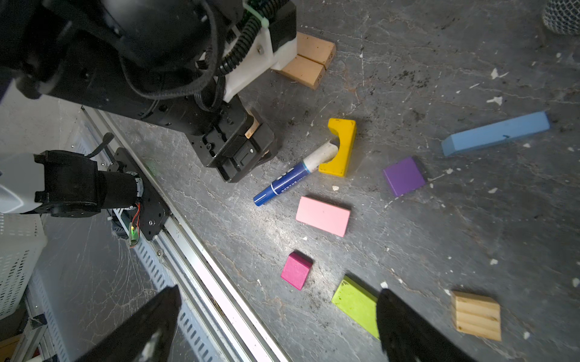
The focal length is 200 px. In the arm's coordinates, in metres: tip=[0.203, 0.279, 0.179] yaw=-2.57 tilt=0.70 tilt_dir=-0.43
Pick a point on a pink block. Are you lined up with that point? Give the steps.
Pink block: at (327, 216)
Spot straight below the gripper: (332, 239)
Error right in the picture ≈ -0.003 m
Error up in the picture ≈ 0.026 m
Picture right, in the arm's axes = (cos(yaw), sin(yaw)) = (cos(-2.57), sin(-2.57)) = (-0.841, -0.541)
Picture up, in the arm's axes = (-sin(yaw), cos(yaw)) = (0.541, -0.841)
Move = error right · picture right + error up · picture up = -0.003 · (-0.841, -0.541) + 0.026 · (0.541, -0.841) = (0.017, -0.020) m
Goal = tip + move = (0.203, 0.279) + (0.017, -0.020) = (0.220, 0.259) m
Length of the move = √(0.017² + (-0.020)²) = 0.026 m
Lined up (within 0.02 m)? 0.026 ≥ 0.02, so no
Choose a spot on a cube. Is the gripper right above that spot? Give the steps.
Cube: at (403, 176)
Spot straight below the gripper: (332, 239)
Error right in the picture ≈ 0.076 m
Error up in the picture ≈ 0.066 m
Picture right, in the arm's axes = (cos(yaw), sin(yaw)) = (cos(-2.57), sin(-2.57)) = (-0.841, -0.541)
Picture up, in the arm's axes = (-sin(yaw), cos(yaw)) = (0.541, -0.841)
Move = error right · picture right + error up · picture up = 0.076 · (-0.841, -0.541) + 0.066 · (0.541, -0.841) = (-0.028, -0.097) m
Goal = tip + move = (0.203, 0.279) + (-0.028, -0.097) = (0.175, 0.182) m
Length of the move = √((-0.028)² + (-0.097)²) = 0.101 m
Lined up (within 0.02 m)? 0.101 ≥ 0.02, so no
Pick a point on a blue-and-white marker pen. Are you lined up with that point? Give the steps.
Blue-and-white marker pen: at (327, 151)
Spot straight below the gripper: (332, 239)
Error right in the picture ≈ 0.000 m
Error up in the picture ≈ 0.098 m
Picture right, in the arm's axes = (cos(yaw), sin(yaw)) = (cos(-2.57), sin(-2.57)) = (-0.841, -0.541)
Picture up, in the arm's axes = (-sin(yaw), cos(yaw)) = (0.541, -0.841)
Move = error right · picture right + error up · picture up = 0.000 · (-0.841, -0.541) + 0.098 · (0.541, -0.841) = (0.053, -0.082) m
Goal = tip + move = (0.203, 0.279) + (0.053, -0.082) = (0.256, 0.197) m
Length of the move = √(0.053² + (-0.082)²) = 0.098 m
Lined up (within 0.02 m)? 0.098 ≥ 0.02, so no
